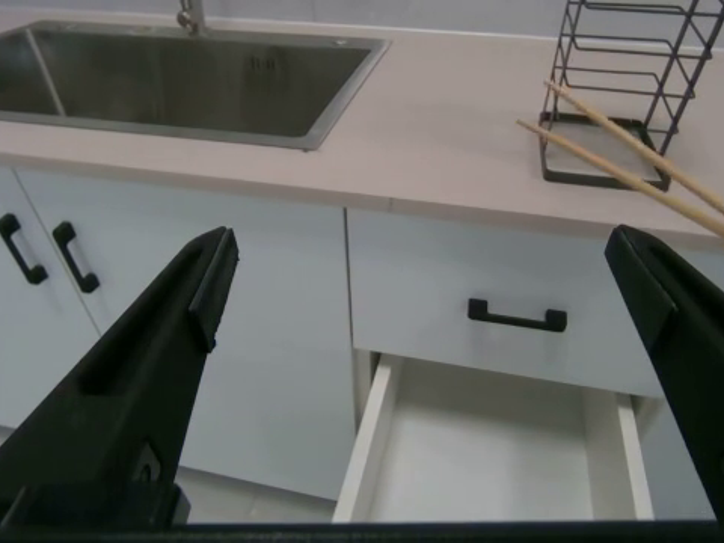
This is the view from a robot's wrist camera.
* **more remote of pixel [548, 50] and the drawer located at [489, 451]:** pixel [548, 50]
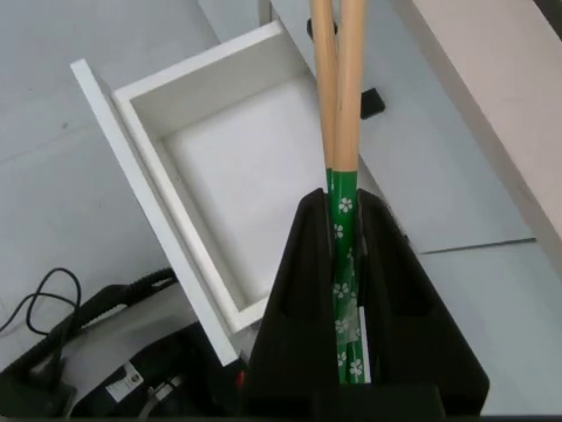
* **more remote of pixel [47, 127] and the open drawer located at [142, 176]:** pixel [47, 127]
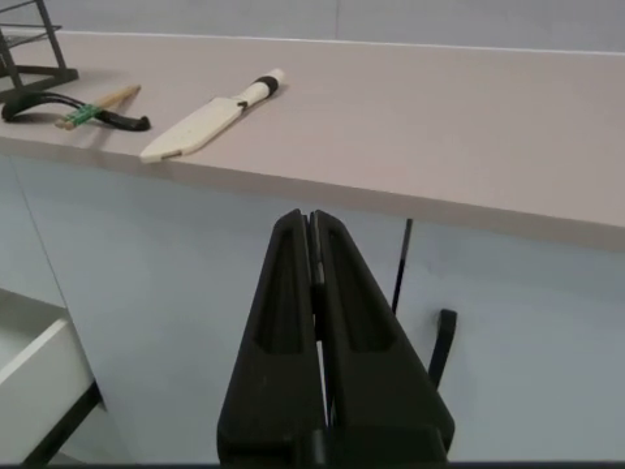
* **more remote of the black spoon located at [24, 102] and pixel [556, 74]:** pixel [556, 74]
